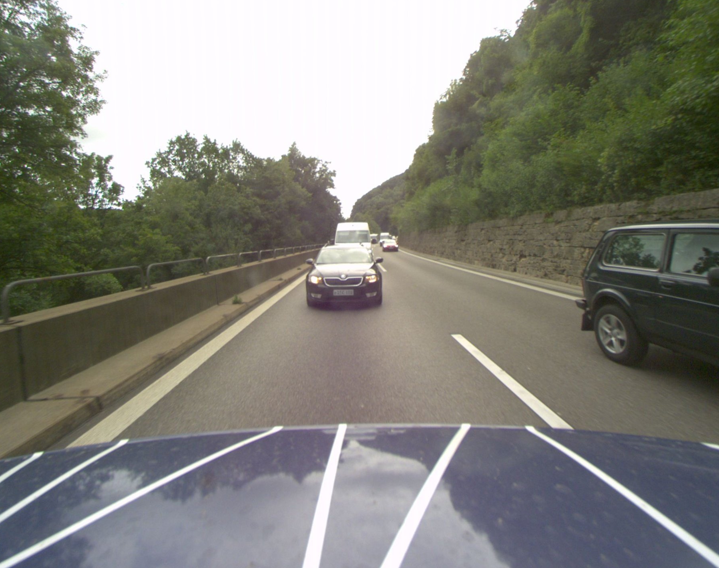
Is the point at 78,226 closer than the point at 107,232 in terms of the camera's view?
Yes

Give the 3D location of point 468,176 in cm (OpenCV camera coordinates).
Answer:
(985, -983, 3275)

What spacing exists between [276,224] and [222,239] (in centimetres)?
959

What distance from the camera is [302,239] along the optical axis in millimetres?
51098

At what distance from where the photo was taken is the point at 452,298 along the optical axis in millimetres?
9966

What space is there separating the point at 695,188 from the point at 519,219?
7.26 meters

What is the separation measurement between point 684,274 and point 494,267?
37.8ft

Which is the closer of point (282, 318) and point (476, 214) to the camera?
point (282, 318)

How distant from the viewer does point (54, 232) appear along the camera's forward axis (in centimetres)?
1071

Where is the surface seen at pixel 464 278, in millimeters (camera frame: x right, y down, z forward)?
(4010, -258, 14354)

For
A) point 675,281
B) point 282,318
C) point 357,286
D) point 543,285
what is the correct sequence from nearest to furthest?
point 675,281, point 543,285, point 282,318, point 357,286

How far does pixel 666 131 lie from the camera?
755 centimetres

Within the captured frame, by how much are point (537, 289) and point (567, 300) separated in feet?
2.83

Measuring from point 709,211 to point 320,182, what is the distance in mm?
53620

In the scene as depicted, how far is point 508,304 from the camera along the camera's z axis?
891 centimetres

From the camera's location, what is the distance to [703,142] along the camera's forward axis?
7.02m

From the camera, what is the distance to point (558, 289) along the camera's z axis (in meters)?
5.47

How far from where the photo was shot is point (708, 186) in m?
7.27

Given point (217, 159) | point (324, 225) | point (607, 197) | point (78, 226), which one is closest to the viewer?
point (607, 197)

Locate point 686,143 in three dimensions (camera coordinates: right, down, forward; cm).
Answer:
(645, -279, 723)

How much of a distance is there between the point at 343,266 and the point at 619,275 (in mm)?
7136

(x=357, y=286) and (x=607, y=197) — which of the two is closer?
(x=357, y=286)

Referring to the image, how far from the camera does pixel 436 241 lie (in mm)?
29098
